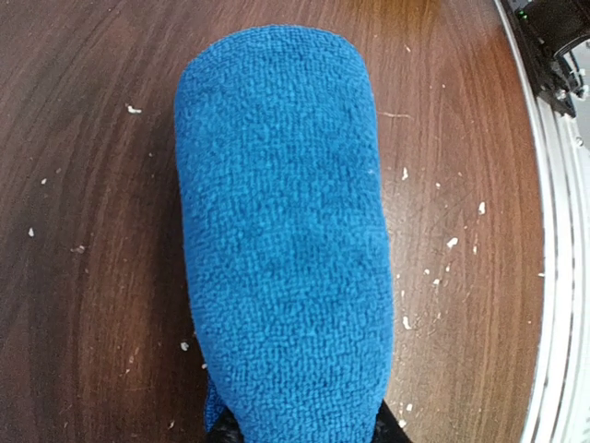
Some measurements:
**how far the point at (100,306) from the point at (74,299)
Report lengths in mm. Roughly is fine. Return JSON.**
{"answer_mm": 12}

**The point at (129,52) closer than the point at (196,207)? Return JSON.**
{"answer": false}

**closest to cam between the point at (343,403) and the point at (74,299)? Return JSON.**
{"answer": "point at (343,403)"}

**Judging from the image, how far is the point at (129,52) from the point at (164,261)? Report lengths in mm. Roughly is fine. Return JSON.**
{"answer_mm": 102}

**Under 220mm from the camera, the point at (164,261)? Return JSON.**
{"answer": true}

**Please give distance of the point at (343,403) from the point at (196,207). Report lengths in mm. Roughly is fine. Return JSON.**
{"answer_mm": 51}

**depth from camera for the point at (100,306)
Report lengths in mm. Roughly is fine. Return JSON.**
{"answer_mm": 95}

